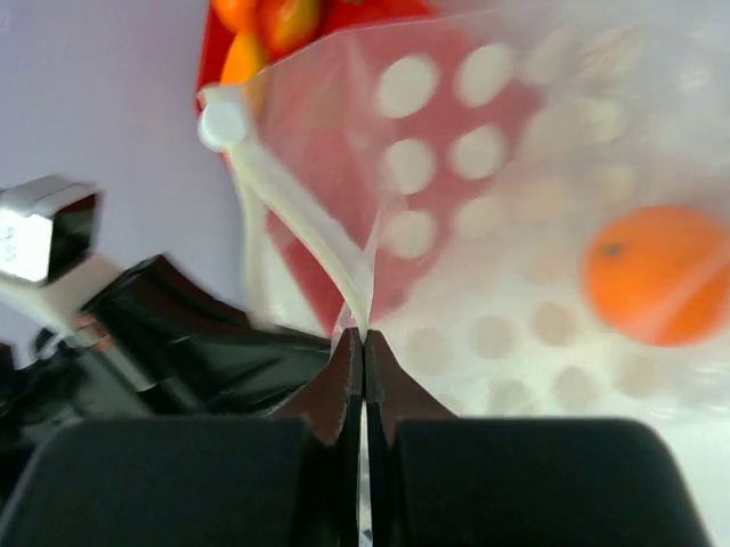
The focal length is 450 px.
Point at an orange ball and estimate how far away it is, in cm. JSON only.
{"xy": [657, 264], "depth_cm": 24.1}
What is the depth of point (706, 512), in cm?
26.8
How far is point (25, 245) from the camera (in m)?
0.192
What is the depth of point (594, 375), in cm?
26.4
